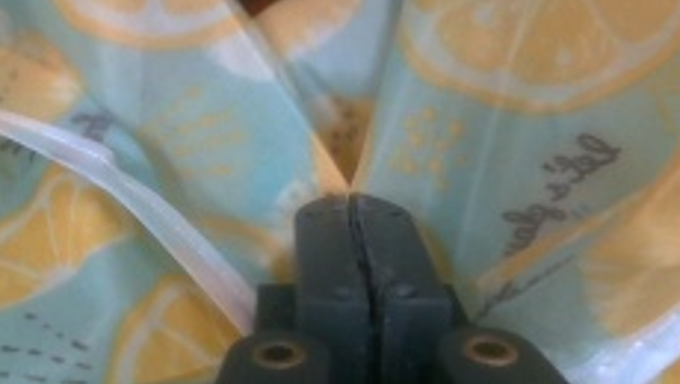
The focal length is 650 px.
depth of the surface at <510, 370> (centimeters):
6.7
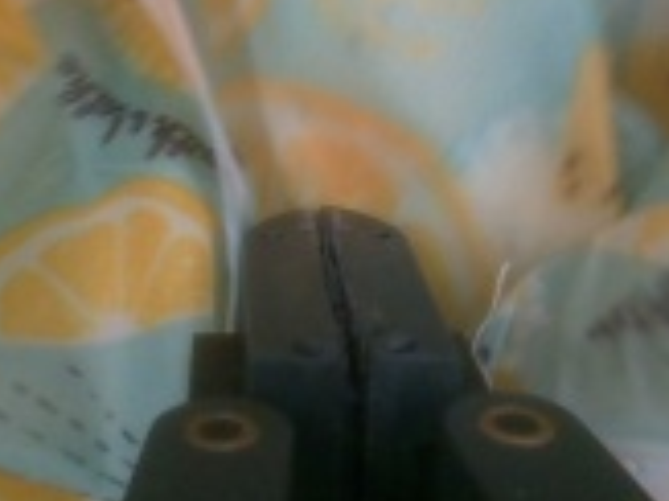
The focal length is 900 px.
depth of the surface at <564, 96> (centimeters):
10.0
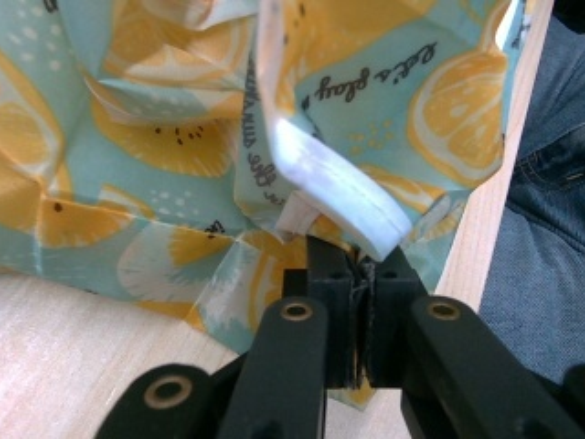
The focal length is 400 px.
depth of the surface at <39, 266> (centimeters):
11.8
